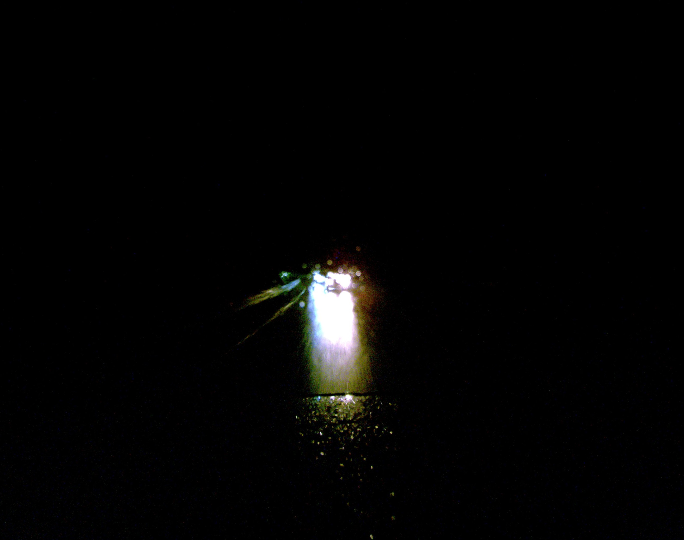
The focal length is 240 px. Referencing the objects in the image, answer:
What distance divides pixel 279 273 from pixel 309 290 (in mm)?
8090

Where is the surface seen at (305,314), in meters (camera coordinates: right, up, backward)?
(-1.48, -1.61, -9.26)

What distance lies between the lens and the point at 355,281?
29.7 meters

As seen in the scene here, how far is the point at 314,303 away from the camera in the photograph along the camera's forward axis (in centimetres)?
1232

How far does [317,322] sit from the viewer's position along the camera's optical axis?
7.90 metres

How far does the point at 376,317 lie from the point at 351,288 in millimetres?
12547

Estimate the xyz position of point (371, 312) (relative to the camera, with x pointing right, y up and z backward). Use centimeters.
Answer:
(112, -154, -943)

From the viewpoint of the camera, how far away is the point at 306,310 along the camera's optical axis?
10281 millimetres

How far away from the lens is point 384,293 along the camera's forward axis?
1618cm

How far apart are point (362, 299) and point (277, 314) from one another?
536 centimetres

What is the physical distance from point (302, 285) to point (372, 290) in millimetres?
10154

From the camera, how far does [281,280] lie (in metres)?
26.8

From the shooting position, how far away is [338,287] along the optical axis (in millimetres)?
19063

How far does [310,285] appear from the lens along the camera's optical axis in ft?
88.3

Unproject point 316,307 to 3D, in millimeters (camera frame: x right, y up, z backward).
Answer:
(-1218, -1582, -10973)

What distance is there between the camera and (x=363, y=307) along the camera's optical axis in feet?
34.7
